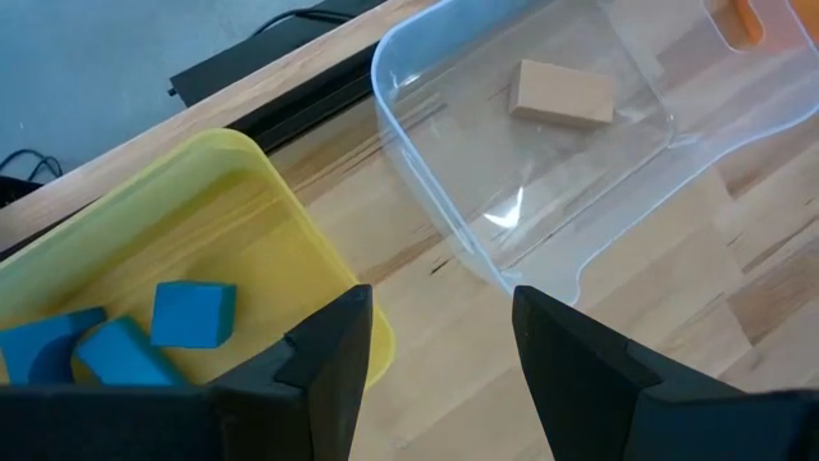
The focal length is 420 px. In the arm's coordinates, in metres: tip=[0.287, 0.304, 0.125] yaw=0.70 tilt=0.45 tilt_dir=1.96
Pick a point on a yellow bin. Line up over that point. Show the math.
Yellow bin: pixel (202, 222)
Spot straight below the gripper: (397, 284)
Gap right in the image ~ -0.107 m
Gap up in the image ~ 0.036 m
Image right, in the arm's axes = (cos(yaw), sin(yaw)) = (cos(0.70), sin(0.70)) = (0.765, 0.644)
Image up, in the arm's axes = (-sin(yaw), cos(yaw)) = (-0.644, 0.765)
Move = gap right * image right + gap up * image up = -0.107 * (0.765, 0.644) + 0.036 * (-0.644, 0.765) = (-0.105, -0.041) m
Goal = tip + move = (0.287, 0.304) + (-0.105, -0.041) = (0.182, 0.263) m
Distance to move = sqrt((-0.105)**2 + (-0.041)**2) = 0.113 m
Lined up to begin with (within 0.02 m)? 0.113 >= 0.02, so no
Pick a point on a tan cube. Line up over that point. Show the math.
Tan cube: pixel (558, 95)
Spot straight below the gripper: (397, 284)
Gap right in the image ~ 0.093 m
Gap up in the image ~ 0.110 m
Image right, in the arm's axes = (cos(yaw), sin(yaw)) = (cos(0.70), sin(0.70)) = (0.765, 0.644)
Image up, in the arm's axes = (-sin(yaw), cos(yaw)) = (-0.644, 0.765)
Move = gap right * image right + gap up * image up = 0.093 * (0.765, 0.644) + 0.110 * (-0.644, 0.765) = (0.000, 0.144) m
Goal = tip + move = (0.287, 0.304) + (0.000, 0.144) = (0.287, 0.448) m
Distance to move = sqrt(0.000**2 + 0.144**2) = 0.144 m
Lined up to begin with (within 0.02 m)? 0.144 >= 0.02, so no
